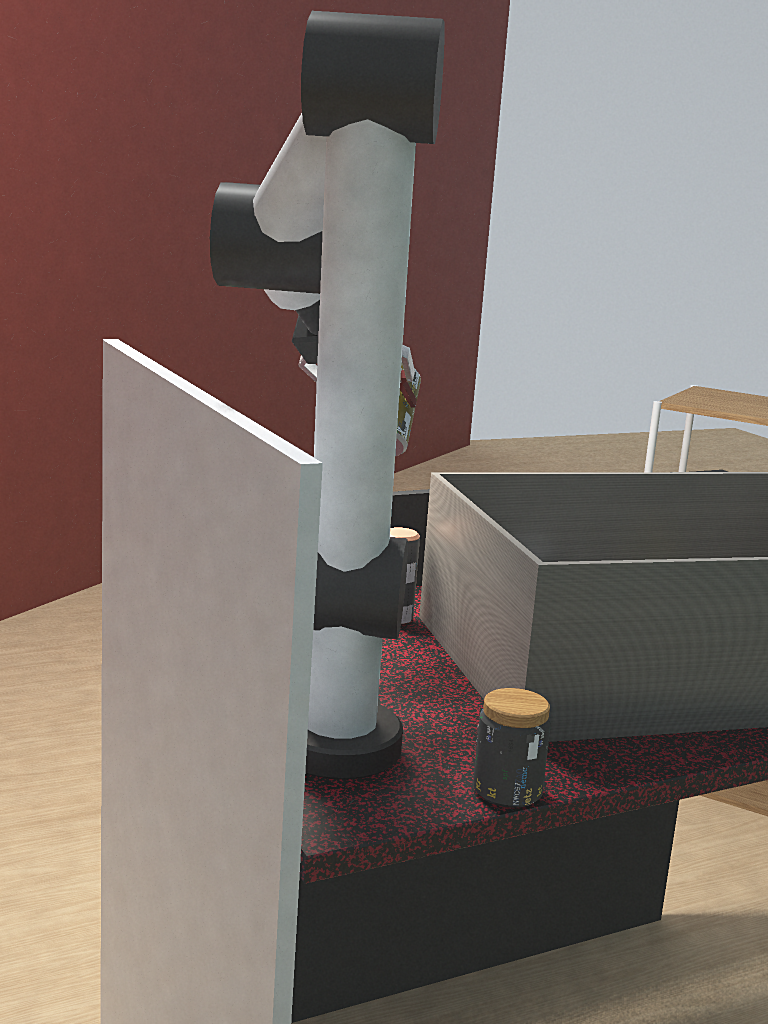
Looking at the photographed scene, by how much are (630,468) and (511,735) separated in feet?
17.258

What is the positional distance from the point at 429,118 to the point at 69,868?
1939 millimetres

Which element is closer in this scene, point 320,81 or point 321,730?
point 320,81

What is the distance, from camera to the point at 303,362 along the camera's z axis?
1.478 m

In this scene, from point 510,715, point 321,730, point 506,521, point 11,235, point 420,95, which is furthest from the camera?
point 11,235

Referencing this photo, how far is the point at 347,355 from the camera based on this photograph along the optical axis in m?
1.166

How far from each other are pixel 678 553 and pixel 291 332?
10.597 ft

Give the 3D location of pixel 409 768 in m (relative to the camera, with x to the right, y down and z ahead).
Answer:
(0.028, 0.282, 1.324)

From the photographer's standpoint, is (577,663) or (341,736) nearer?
(341,736)

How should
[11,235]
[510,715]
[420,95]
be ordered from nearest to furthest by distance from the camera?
[420,95] → [510,715] → [11,235]

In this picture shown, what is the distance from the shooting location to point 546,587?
4.426 feet

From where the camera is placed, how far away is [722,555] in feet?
6.120

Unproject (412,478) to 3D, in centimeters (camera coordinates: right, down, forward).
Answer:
(13.8, -16.2, 582.1)

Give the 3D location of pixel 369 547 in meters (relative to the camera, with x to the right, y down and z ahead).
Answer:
(-0.015, 0.037, 1.245)

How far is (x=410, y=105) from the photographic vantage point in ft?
3.498

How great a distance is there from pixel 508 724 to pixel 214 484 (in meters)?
0.386

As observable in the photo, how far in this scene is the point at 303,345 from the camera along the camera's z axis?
141.0 centimetres

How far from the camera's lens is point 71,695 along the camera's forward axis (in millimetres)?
3295

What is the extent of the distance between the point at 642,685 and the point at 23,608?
9.275 ft

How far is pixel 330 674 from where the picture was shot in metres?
1.287

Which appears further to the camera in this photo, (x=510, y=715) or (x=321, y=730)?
(x=321, y=730)

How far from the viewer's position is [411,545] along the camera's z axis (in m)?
1.695

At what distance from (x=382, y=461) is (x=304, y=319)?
0.808ft
